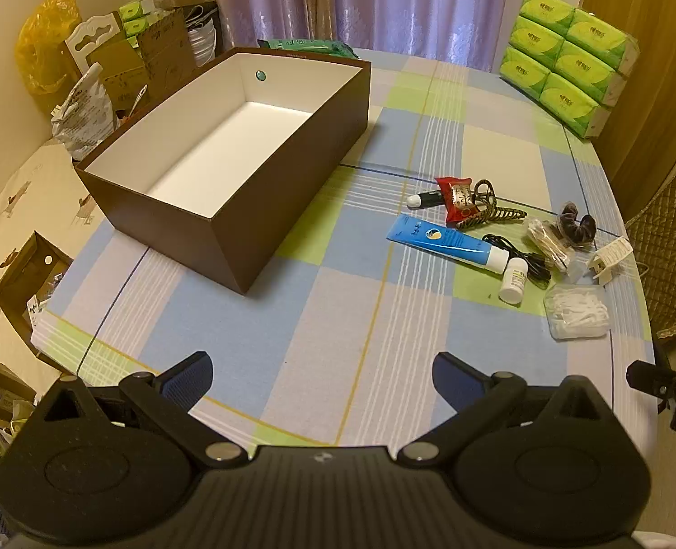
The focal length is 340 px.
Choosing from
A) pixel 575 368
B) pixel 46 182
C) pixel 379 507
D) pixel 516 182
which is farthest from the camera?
pixel 46 182

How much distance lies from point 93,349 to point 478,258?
0.447 m

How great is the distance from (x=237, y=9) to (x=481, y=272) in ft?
5.768

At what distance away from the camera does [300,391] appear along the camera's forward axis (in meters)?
0.292

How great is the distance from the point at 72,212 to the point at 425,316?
1.076 metres

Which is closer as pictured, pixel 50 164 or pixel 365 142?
pixel 365 142

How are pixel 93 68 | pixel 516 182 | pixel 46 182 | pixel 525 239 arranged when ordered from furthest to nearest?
pixel 46 182 > pixel 93 68 > pixel 516 182 > pixel 525 239

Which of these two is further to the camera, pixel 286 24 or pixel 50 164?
pixel 286 24

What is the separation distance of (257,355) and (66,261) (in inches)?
29.36

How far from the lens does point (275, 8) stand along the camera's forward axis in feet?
4.088

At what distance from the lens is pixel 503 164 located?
466 millimetres

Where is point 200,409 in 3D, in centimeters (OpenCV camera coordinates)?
(-12.6, 12.6, 27.6)

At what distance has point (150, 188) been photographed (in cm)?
43.8

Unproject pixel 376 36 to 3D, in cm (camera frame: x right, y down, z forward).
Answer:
(20.6, -117.9, 136.4)

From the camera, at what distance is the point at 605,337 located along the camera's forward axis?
0.309 meters

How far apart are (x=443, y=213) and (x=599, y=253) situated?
21.5 centimetres

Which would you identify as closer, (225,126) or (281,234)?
(281,234)

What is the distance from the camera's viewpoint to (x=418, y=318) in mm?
333

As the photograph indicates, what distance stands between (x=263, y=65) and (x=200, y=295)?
398 millimetres

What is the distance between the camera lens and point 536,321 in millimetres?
327

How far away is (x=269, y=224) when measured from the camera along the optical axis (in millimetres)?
339

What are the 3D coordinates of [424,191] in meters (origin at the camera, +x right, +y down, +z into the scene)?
(0.117, -0.111, 0.432)

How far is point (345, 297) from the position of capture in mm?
346
